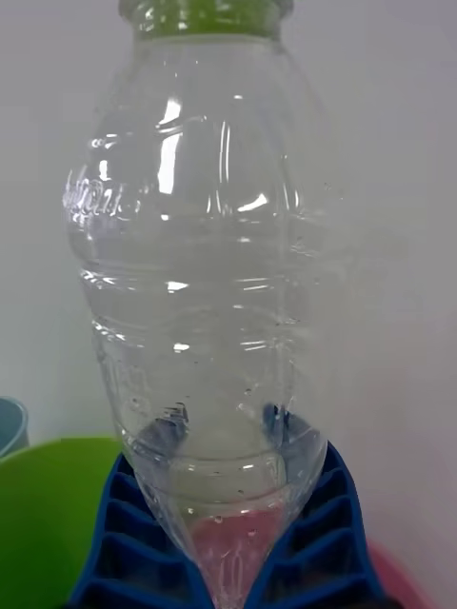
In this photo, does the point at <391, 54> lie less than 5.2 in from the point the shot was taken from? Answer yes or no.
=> No
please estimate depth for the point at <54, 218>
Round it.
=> 41 cm
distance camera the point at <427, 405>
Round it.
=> 39 cm
